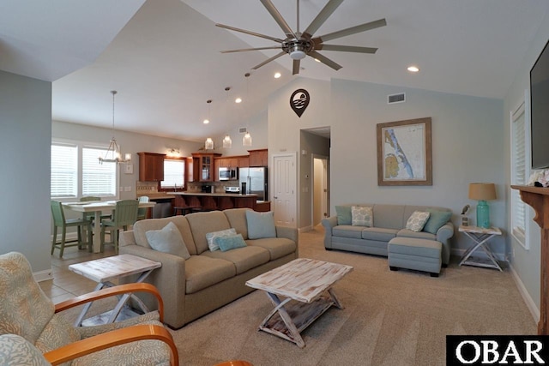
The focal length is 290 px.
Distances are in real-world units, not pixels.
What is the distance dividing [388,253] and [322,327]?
2.25m

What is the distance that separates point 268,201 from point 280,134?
6.19 feet

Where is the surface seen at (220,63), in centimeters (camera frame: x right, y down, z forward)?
(-115, -253, 607)

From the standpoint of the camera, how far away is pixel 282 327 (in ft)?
8.43

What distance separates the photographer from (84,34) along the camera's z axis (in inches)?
111

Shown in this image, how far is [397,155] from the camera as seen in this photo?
18.7 ft

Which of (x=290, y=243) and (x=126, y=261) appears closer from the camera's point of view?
(x=126, y=261)

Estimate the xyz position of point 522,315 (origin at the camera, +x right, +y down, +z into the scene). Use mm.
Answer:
(2441, 1298, 2834)

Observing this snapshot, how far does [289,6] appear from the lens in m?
3.42

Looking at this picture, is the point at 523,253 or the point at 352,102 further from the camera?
the point at 352,102

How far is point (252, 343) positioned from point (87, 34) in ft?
10.7

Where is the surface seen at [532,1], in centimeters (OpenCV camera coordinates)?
(203, -143, 227)

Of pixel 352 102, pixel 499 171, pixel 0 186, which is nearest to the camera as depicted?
pixel 0 186

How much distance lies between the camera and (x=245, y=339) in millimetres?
2428

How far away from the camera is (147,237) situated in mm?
3070

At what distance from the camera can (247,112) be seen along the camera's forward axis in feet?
29.9

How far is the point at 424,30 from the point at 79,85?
6097 mm

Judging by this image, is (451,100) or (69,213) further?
(69,213)

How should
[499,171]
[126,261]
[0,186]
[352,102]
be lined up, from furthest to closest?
[352,102], [499,171], [0,186], [126,261]

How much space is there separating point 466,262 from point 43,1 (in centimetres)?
608

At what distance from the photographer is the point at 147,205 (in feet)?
20.2

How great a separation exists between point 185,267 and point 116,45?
405cm

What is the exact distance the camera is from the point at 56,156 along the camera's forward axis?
680 centimetres
